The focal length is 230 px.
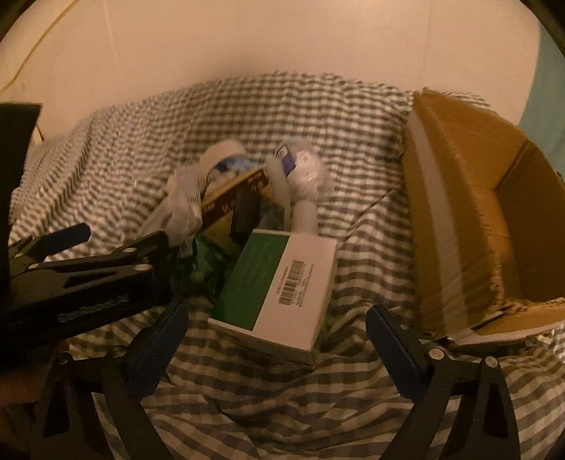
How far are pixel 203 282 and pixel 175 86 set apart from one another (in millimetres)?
502

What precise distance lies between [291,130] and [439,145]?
0.237m

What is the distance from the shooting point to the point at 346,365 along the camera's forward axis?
14.9cm

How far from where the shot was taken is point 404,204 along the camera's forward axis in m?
0.264

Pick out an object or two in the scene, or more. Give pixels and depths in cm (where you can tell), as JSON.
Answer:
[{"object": "open cardboard box", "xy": [480, 221]}, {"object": "blue label", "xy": [285, 160], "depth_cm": 29.0}]

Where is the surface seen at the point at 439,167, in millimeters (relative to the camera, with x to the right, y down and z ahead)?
(143, -59, 166)

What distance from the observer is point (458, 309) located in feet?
0.368

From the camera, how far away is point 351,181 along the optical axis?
1.031ft

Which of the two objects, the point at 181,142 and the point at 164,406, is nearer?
the point at 164,406

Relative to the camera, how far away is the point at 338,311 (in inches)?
7.42

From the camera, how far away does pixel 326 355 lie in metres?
0.162

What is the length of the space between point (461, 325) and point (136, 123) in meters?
0.628

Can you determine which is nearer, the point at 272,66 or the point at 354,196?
the point at 354,196

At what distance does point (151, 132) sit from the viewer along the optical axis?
39.3 cm

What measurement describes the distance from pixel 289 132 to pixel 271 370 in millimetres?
328

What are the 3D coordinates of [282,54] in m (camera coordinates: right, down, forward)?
(0.004, -0.351, 0.355)

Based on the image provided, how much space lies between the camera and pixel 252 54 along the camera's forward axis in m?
0.363

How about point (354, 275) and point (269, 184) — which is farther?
point (269, 184)
